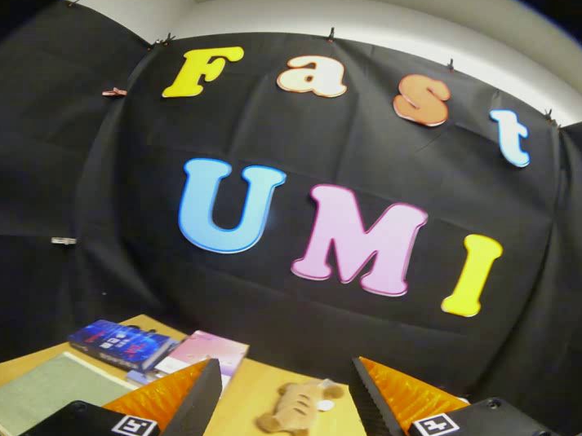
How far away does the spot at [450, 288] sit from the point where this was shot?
Around 0.719 m.
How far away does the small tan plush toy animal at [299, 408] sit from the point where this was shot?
Around 0.418 m.
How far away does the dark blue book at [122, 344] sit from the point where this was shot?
Around 0.521 m.
